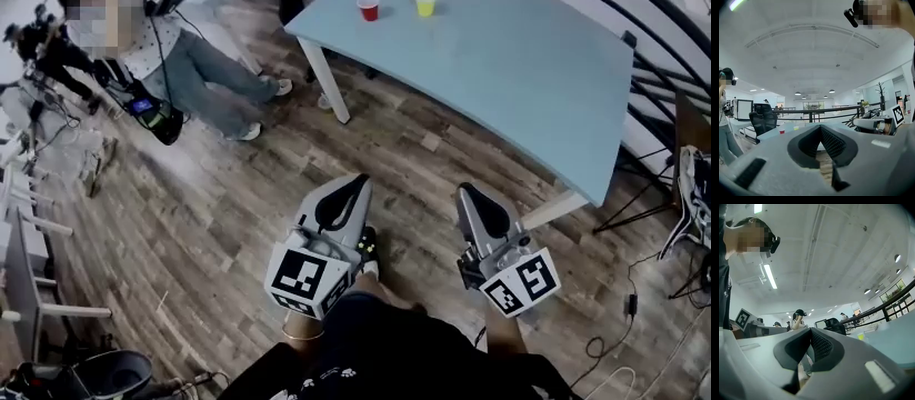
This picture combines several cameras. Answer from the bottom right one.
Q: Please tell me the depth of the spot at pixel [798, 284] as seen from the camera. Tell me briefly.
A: 10.3 feet from the camera.
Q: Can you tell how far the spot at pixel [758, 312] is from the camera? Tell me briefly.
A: 8.0 feet or so.
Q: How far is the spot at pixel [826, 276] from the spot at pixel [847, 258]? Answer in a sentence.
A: They're about 5.3 feet apart.
